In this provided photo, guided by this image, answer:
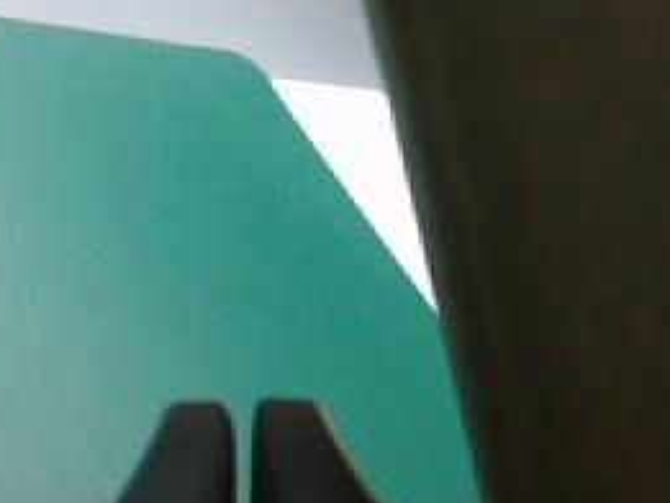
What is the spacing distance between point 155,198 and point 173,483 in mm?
679

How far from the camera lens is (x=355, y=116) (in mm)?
1581

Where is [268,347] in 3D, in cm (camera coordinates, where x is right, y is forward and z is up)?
(-4.0, 75.6, -5.7)

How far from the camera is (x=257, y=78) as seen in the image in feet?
3.243

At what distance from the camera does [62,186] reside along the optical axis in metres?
0.710

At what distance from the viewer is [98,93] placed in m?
0.802

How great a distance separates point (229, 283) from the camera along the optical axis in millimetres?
768

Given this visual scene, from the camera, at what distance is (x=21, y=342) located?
0.603 m

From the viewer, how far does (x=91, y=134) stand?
2.504 ft

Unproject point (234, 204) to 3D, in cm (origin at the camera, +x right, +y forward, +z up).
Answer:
(-6.6, 83.5, 3.1)

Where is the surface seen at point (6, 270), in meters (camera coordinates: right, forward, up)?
(-0.164, 0.627, -0.010)

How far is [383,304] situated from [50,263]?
30.4 cm

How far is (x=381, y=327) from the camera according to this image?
871 millimetres

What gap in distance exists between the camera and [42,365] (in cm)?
60.3

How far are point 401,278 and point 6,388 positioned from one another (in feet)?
1.379
